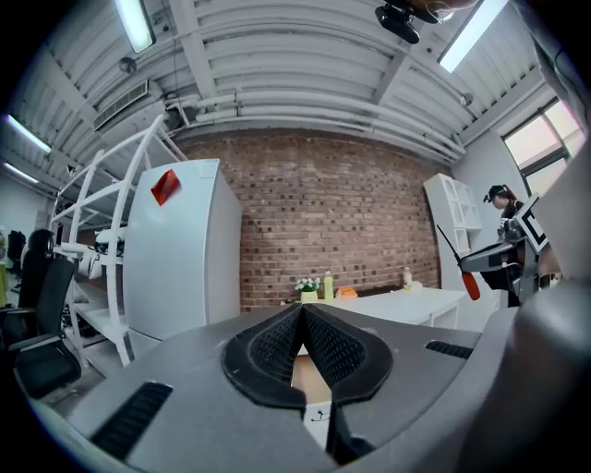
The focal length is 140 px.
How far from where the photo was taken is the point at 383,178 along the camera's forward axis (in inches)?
53.79

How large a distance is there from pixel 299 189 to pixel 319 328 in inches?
48.97

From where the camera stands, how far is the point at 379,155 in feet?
4.71

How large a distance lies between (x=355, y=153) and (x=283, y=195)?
3.193 ft

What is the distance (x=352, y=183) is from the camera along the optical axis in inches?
51.40

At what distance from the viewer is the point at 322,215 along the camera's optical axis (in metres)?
1.21

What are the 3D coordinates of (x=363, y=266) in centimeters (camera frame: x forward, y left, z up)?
(115.3, -56.3, -27.8)

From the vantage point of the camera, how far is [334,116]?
3.937 feet

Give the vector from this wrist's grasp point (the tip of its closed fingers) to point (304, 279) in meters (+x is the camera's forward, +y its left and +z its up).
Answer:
(0.879, -0.028, -0.271)

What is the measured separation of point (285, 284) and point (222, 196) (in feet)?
2.54

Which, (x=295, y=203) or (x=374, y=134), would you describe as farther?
(x=374, y=134)

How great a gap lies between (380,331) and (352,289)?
1094 millimetres

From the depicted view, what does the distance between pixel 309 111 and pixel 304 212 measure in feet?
3.49

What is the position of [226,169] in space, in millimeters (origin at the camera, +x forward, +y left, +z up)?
(1209, 711, 643)

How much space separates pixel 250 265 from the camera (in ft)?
3.50

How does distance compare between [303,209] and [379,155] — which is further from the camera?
[379,155]

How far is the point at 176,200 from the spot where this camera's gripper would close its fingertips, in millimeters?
703

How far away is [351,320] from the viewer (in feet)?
0.26

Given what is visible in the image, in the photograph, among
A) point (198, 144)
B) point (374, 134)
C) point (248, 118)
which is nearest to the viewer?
point (248, 118)

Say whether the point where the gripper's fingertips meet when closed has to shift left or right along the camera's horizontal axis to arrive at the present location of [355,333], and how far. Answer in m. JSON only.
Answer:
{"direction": "right", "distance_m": 0.022}

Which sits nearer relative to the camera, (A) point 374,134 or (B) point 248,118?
(B) point 248,118

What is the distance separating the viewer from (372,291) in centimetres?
106.6

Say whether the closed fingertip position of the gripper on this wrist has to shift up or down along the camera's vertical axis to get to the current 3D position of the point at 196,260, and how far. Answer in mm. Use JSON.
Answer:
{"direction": "down", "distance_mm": 45}

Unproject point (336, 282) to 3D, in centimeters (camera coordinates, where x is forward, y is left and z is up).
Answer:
(110.6, -30.9, -39.3)

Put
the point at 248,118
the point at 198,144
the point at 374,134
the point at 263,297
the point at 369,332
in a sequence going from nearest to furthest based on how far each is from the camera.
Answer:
the point at 369,332 < the point at 263,297 < the point at 248,118 < the point at 198,144 < the point at 374,134

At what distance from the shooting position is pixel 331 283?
3.337 ft

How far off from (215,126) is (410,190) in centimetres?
249.6
